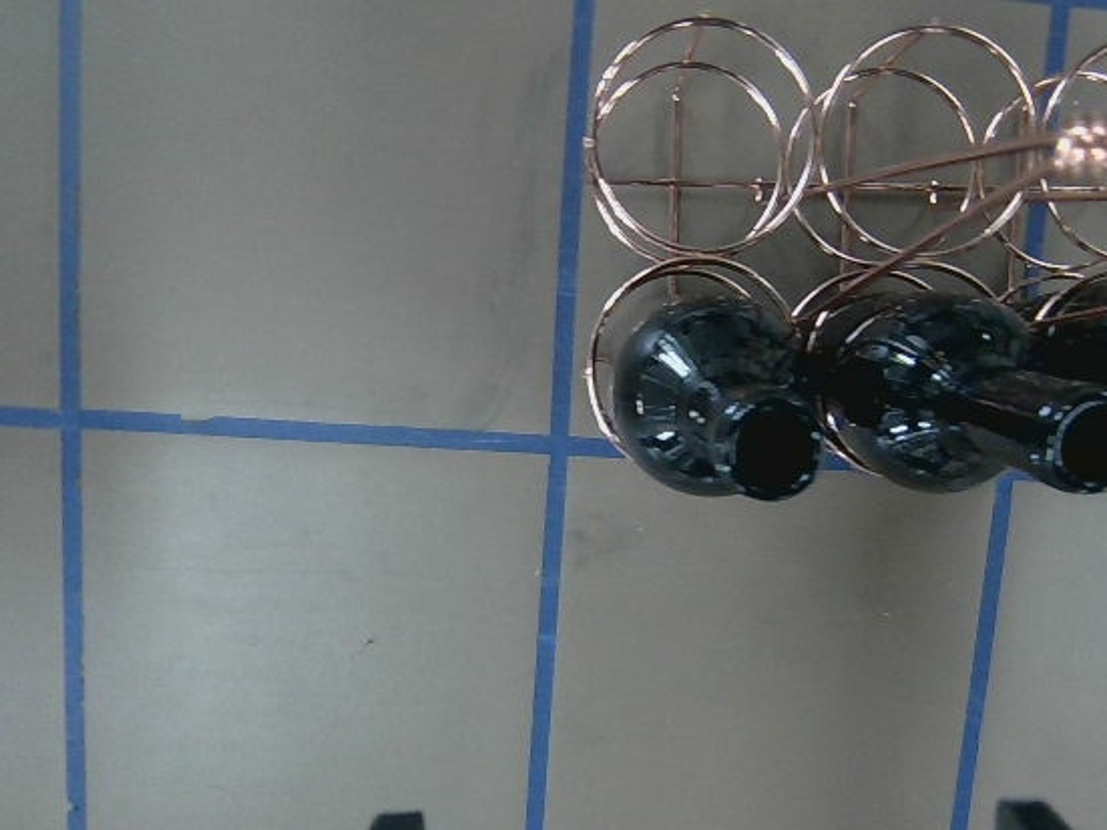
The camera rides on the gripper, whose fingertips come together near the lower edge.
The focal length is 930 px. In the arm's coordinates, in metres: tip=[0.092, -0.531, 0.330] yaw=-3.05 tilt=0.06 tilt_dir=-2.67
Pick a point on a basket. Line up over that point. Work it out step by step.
Basket: at (712, 121)
Spot straight below the gripper: (624, 536)
Error right in the picture: about 0.048 m
Error up in the picture: about 0.208 m
Picture right, in the arm's axes = (cos(yaw), sin(yaw)) = (cos(-3.05), sin(-3.05)) = (-0.996, -0.091)
Picture up, in the arm's axes = (-sin(yaw), cos(yaw)) = (0.091, -0.996)
Move = error right * picture right + error up * picture up = 0.048 * (-0.996, -0.091) + 0.208 * (0.091, -0.996) = (-0.029, -0.212) m
Target = tip + move = (0.092, -0.531) + (-0.029, -0.212) = (0.063, -0.743) m
Length of the move = sqrt((-0.029)^2 + (-0.212)^2) = 0.214 m
Already lined up (within 0.02 m)? 0.214 >= 0.02, so no
